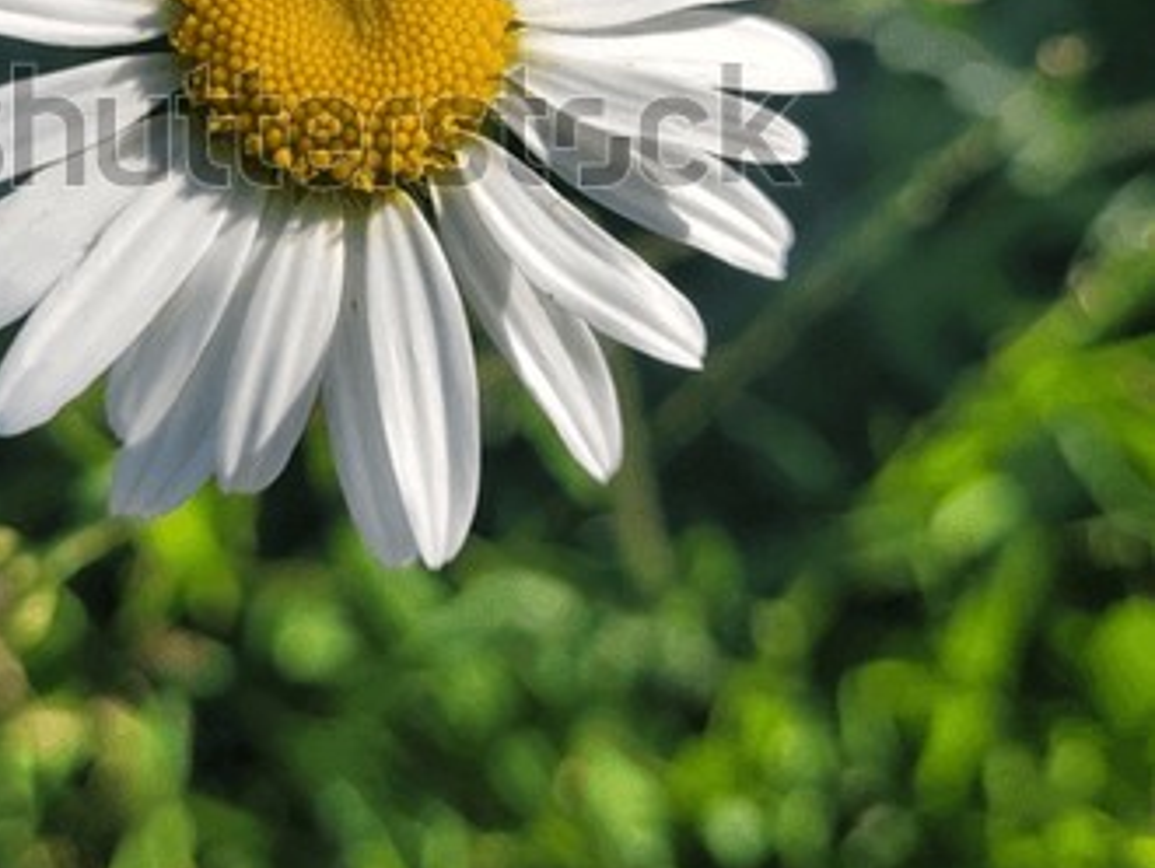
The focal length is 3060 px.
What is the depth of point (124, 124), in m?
0.14
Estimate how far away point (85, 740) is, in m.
0.18
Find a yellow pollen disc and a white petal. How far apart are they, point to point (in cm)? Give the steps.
Yellow pollen disc: pixel (341, 29), depth ≈ 14.3 cm
White petal: pixel (404, 390), depth ≈ 14.0 cm
Gap across the image ≈ 1.7 cm
Depth gap = 14.3 − 14.0 = 0.3 cm
Distance = √(gap across the image² + depth gap²) = √(1.7² + 0.3²) = 1.7 cm
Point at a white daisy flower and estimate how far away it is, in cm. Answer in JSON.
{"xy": [334, 82], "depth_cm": 14.2}
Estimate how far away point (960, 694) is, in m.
0.17
